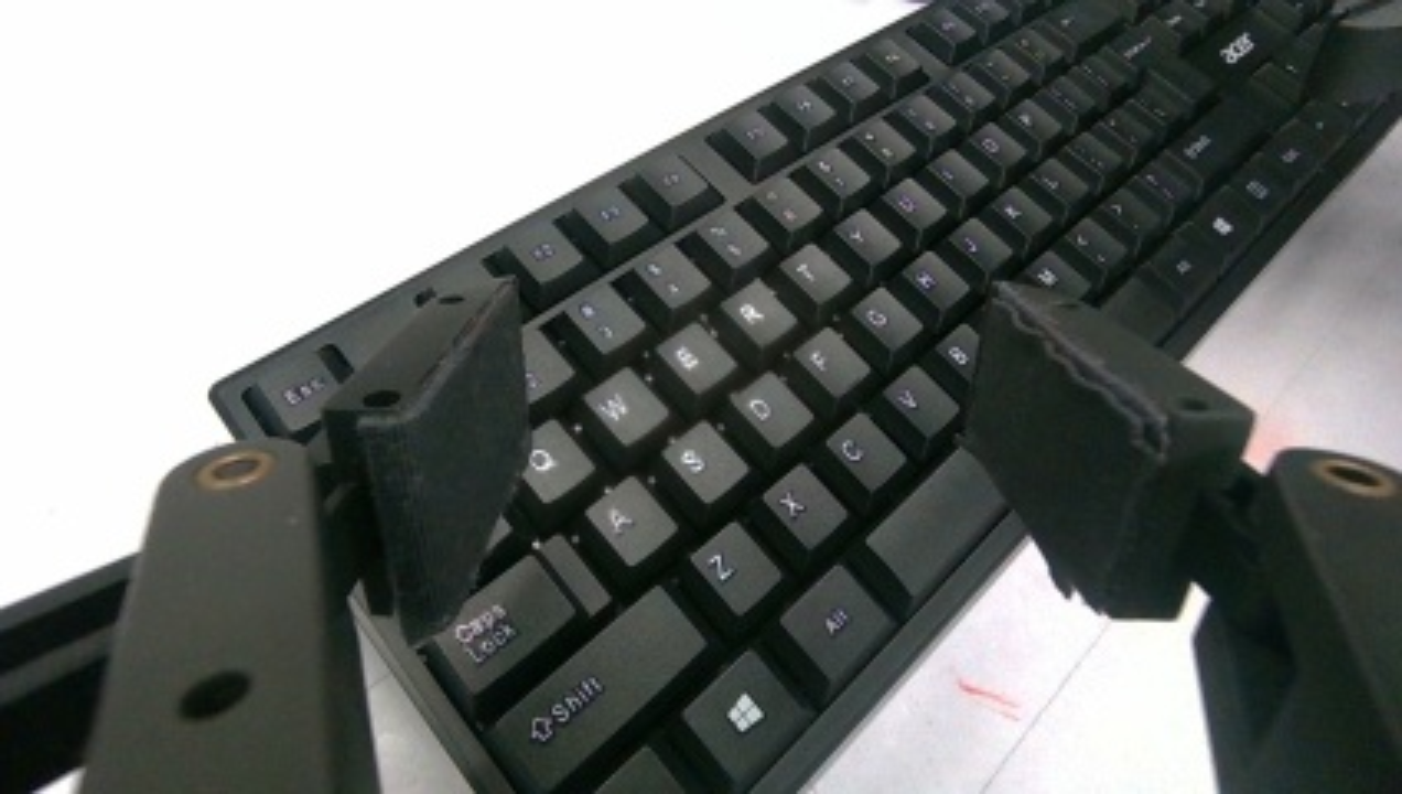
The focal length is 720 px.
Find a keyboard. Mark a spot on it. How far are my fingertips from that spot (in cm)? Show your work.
Where the fingertips would meet: at (733, 365), depth ≈ 10.8 cm
Keyboard: at (755, 530), depth ≈ 14.1 cm
Forward = object depth − fingertip depth = 14.1 − 10.8 = 3.3 cm
Right of the fingertips ≈ 0.6 cm
Down from the fingertips ≈ 3.1 cm
Distance = √(forward² + right² + down²) = √(3.3² + 0.6² + 3.1²) = 4.6 cm
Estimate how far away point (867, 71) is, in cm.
20.8
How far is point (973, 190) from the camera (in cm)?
18.9
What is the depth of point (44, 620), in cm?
6.3
